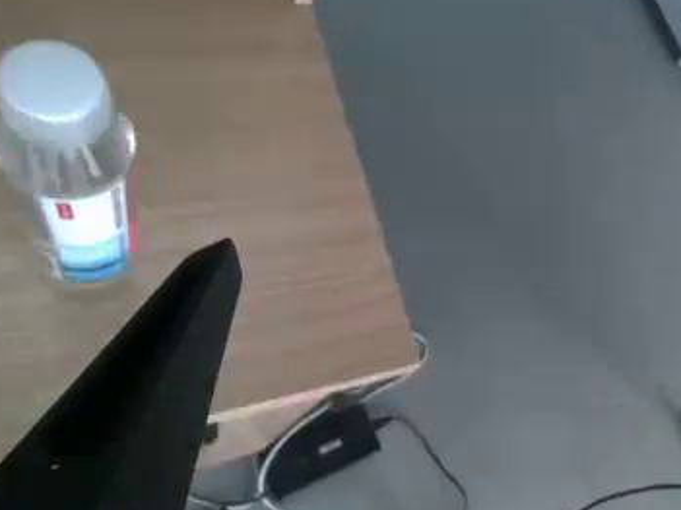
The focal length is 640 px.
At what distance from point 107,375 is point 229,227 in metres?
0.392

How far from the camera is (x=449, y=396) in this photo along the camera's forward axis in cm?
124.5

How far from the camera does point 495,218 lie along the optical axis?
141.4 centimetres

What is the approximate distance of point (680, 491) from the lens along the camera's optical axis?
51.69 inches

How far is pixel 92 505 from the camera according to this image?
2.79 inches

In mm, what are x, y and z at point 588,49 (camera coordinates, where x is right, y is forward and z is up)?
(677, 1681, 563)

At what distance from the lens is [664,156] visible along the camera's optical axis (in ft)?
5.354

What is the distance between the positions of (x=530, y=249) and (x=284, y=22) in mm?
992

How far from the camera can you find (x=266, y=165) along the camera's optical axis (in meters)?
0.505

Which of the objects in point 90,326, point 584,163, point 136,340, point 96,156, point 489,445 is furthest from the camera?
point 584,163

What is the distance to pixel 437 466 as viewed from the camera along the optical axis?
46.75 inches

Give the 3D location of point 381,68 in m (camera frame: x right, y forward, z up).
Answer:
(0.098, 1.463, 0.421)

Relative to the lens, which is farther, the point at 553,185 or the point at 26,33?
the point at 553,185

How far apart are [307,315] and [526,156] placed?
1171 mm

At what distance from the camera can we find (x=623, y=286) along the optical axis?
145.1 cm

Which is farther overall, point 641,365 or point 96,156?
point 641,365

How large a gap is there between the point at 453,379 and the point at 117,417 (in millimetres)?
1226

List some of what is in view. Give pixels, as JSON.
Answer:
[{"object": "loose black cable", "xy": [433, 454]}, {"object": "clear bottle", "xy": [63, 163]}]
